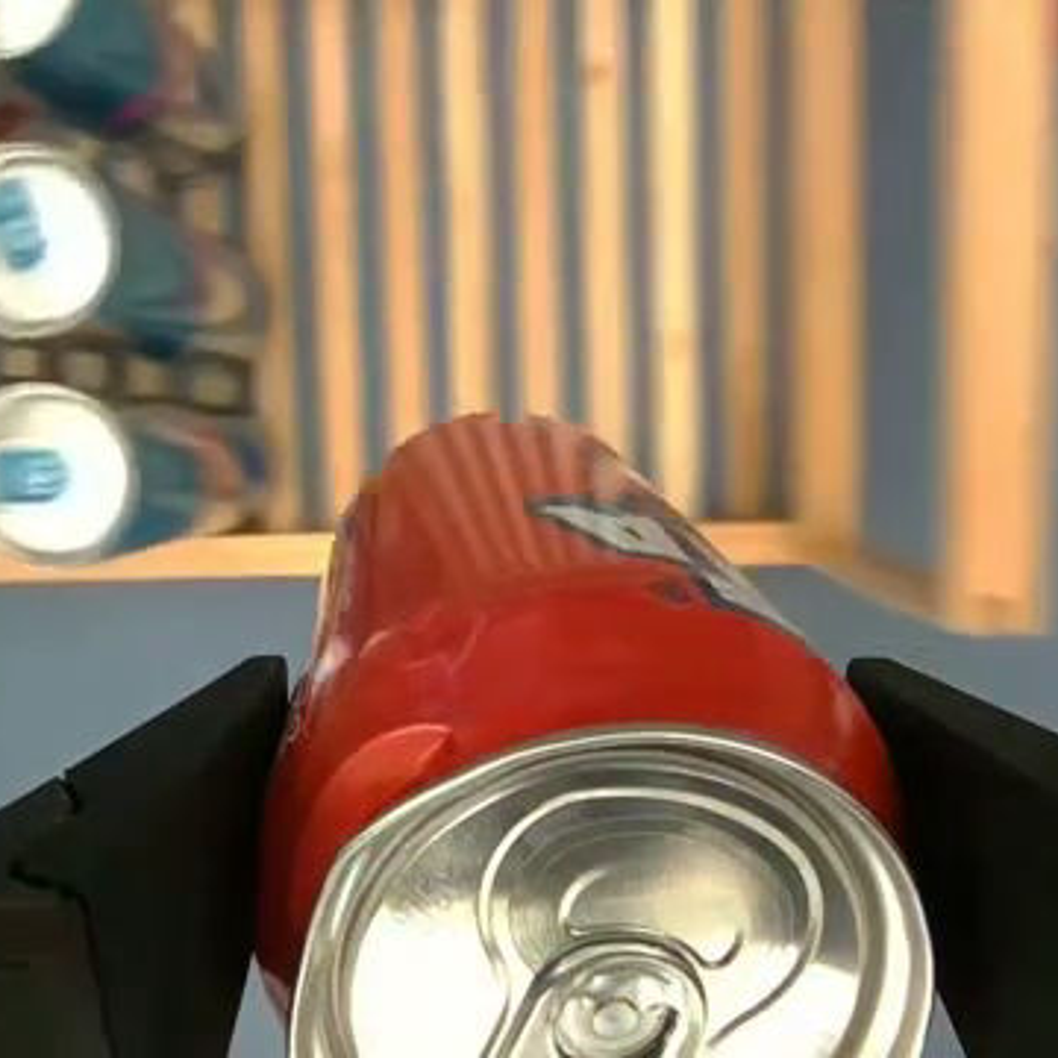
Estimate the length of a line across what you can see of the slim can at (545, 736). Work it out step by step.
Actual size: about 5.3 cm
Edge pixels: (286, 736), (877, 736)
Size in the image = 877 - 286 = 591 px
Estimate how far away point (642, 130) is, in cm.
38.4
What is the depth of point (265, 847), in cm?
8.6
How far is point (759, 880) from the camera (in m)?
0.078
